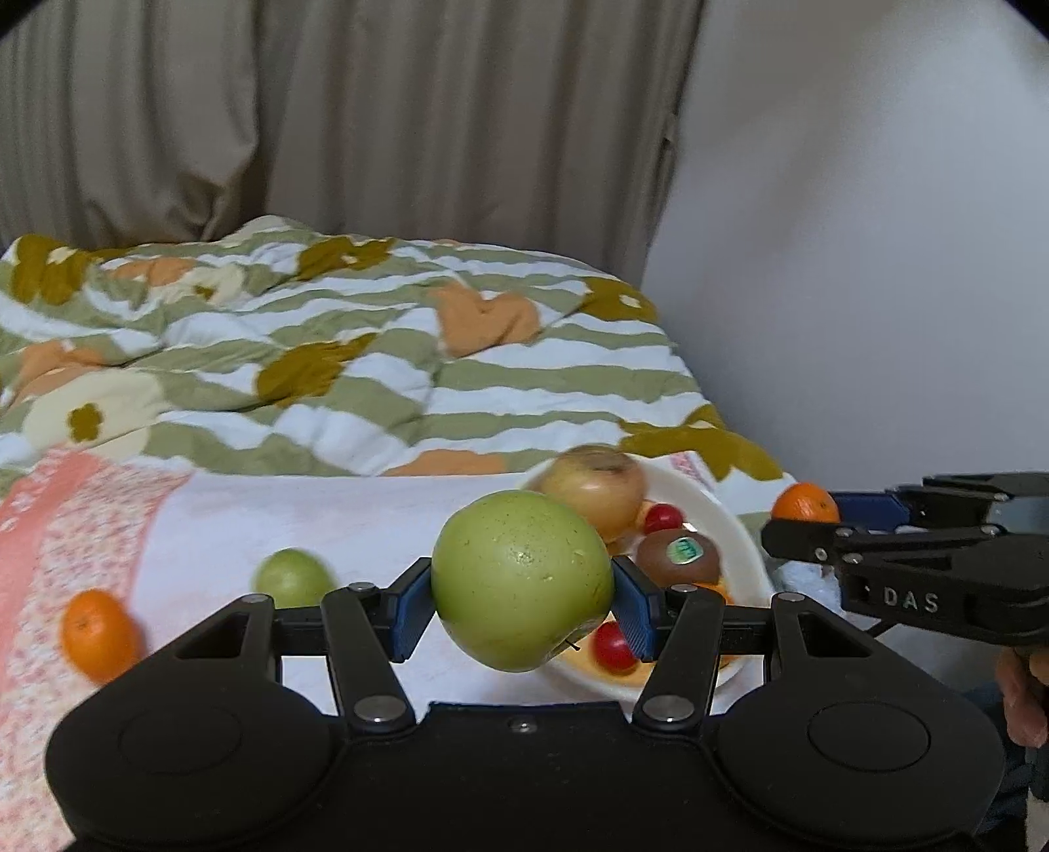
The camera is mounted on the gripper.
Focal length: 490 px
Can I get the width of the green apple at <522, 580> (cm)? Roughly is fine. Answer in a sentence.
The green apple at <522, 580> measures 5 cm across.
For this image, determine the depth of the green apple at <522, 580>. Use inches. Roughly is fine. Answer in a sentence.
The green apple at <522, 580> has a depth from the camera of 5 in.
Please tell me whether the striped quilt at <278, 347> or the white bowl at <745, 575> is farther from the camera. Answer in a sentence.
Between the white bowl at <745, 575> and the striped quilt at <278, 347>, the one that lies farther from the camera is the striped quilt.
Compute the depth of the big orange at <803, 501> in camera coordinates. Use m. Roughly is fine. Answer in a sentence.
The z-distance from the camera to the big orange at <803, 501> is 0.20 m.
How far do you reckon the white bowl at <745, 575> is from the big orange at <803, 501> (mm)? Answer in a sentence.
The 3D distance between the white bowl at <745, 575> and the big orange at <803, 501> comes to 155 mm.
